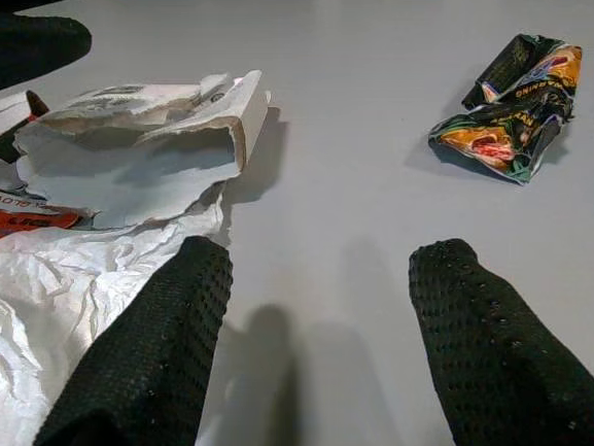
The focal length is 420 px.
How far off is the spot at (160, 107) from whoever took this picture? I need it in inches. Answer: 7.3 in, roughly.
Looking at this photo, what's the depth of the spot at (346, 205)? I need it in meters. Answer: About 0.165 m.
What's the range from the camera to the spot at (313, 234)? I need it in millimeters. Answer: The camera is 152 mm from the spot at (313, 234).
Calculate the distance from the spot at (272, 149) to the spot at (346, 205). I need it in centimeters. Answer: It comes to 6.0 cm.
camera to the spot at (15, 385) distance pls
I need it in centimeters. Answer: The depth is 10.1 cm.
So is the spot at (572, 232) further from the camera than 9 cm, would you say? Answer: yep
